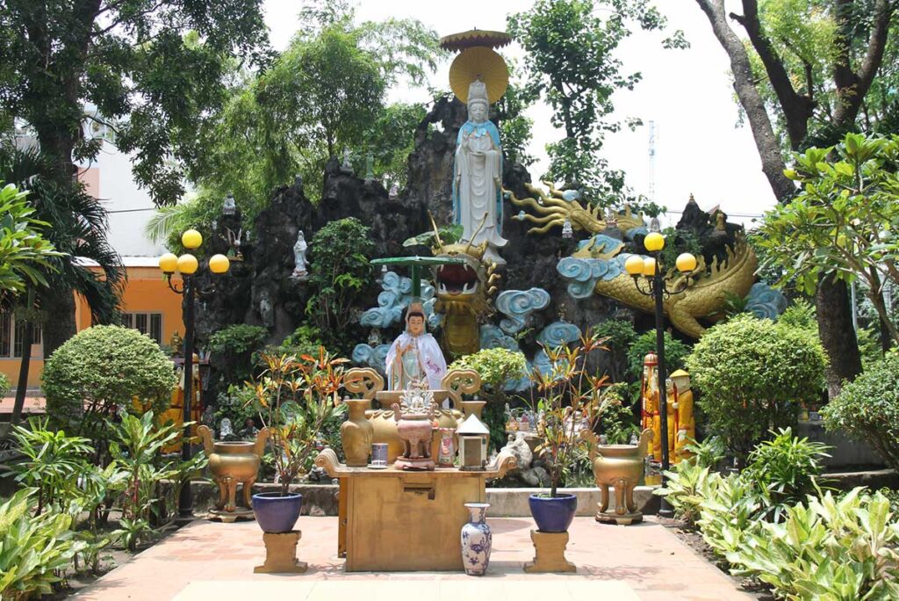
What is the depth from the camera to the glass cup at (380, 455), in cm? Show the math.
Edges: (379, 442), (379, 468)
True size parallel to the image plane: about 21.5 cm
Size in pixels = 468 - 442 = 26 px
Focal length: about 940 px
Distance from the camera = focal length * true size / size in pixels = 940 * 21.5 / 26 = 777.3 cm
